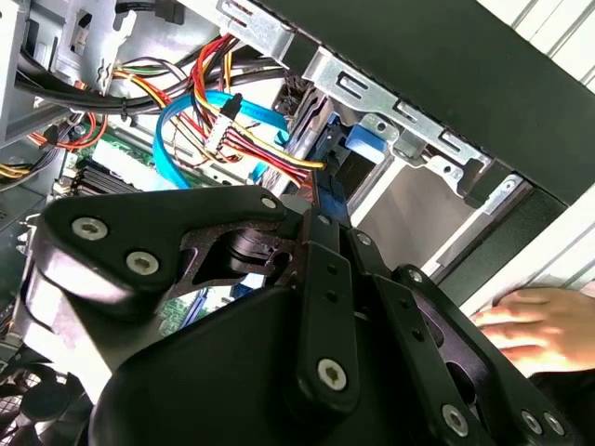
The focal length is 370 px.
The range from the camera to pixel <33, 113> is 0.23 m.
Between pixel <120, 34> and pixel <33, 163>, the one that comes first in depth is pixel <120, 34>.
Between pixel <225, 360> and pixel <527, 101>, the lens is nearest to pixel <225, 360>.
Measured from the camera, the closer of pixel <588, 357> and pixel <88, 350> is pixel <88, 350>.
